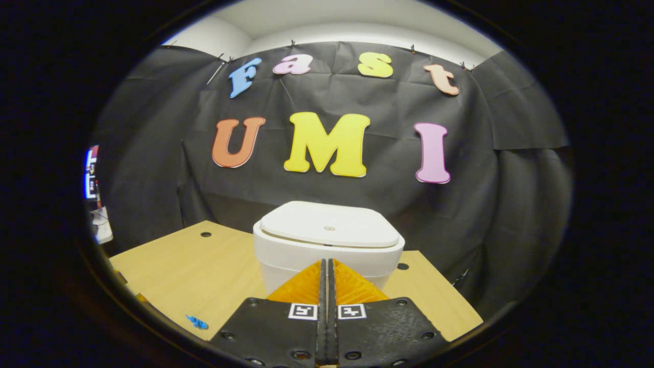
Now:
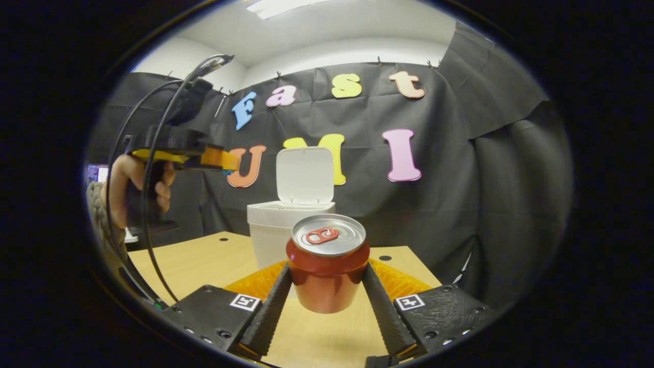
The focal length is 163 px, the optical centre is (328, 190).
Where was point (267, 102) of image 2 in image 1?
[275, 69]
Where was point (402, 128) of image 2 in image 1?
[436, 124]
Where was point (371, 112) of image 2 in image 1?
[401, 98]
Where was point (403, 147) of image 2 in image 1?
[436, 145]
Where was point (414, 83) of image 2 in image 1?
[449, 79]
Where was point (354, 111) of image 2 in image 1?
[382, 93]
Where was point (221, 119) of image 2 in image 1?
[214, 86]
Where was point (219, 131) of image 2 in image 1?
[209, 99]
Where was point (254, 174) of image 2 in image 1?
[247, 152]
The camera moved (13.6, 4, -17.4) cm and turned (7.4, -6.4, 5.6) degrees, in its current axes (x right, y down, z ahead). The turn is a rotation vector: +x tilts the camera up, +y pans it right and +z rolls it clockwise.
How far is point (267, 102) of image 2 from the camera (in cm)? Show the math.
Same point in image 1: (275, 69)
Lens distortion: too large to triangulate
Estimated depth ≈ 97.9 cm
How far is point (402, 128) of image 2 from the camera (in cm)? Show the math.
Same point in image 1: (436, 124)
Lens distortion: too large to triangulate
Estimated depth ≈ 72.3 cm
